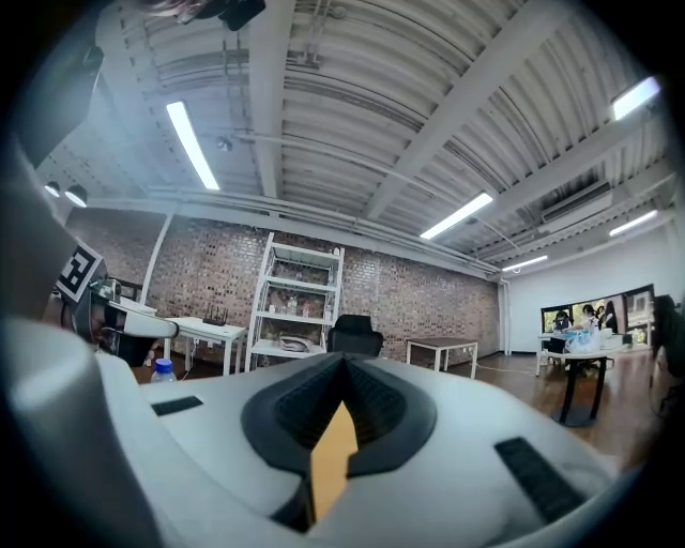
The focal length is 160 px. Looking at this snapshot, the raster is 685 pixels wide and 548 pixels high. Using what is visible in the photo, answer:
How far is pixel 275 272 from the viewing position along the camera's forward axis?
2396 millimetres

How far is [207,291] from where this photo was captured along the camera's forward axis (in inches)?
80.40

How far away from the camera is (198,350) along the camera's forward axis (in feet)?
5.709

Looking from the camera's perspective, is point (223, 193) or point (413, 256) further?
point (413, 256)

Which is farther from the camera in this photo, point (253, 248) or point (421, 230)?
point (421, 230)

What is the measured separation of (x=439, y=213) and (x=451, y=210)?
0.209 metres

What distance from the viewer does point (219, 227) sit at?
232.3 centimetres

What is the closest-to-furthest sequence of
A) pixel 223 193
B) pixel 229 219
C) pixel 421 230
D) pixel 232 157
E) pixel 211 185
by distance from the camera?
pixel 211 185 → pixel 232 157 → pixel 223 193 → pixel 229 219 → pixel 421 230

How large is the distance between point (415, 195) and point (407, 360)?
274.6cm

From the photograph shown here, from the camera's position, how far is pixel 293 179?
2155 millimetres

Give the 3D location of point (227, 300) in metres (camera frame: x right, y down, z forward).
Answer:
(-1.706, 0.409, 2.106)

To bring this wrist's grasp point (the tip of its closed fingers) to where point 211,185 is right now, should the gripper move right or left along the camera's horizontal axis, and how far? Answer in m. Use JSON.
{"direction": "left", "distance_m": 1.576}

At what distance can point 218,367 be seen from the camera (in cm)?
177.4

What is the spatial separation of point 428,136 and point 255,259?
2.701 metres

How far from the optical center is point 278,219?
2598mm

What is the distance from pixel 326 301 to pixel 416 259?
6.710 feet

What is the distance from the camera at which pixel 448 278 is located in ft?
11.276

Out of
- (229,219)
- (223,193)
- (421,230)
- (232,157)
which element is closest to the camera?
(232,157)

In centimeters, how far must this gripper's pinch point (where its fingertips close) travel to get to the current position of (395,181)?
208.2

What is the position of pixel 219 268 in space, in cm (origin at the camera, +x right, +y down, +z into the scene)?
(-190.4, -7.0, 218.2)

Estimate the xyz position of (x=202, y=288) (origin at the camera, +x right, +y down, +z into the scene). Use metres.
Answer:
(-2.132, 0.242, 2.033)

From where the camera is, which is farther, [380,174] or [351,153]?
[380,174]

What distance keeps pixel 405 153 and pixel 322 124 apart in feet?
3.097

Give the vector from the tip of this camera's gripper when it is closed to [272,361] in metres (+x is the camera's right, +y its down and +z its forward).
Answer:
(-1.006, 1.226, 1.969)

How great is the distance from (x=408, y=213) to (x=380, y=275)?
1.214 metres

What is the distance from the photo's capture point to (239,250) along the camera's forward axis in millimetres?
2329

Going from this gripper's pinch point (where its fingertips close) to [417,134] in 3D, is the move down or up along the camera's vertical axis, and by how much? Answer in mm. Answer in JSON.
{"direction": "up", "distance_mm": 1463}
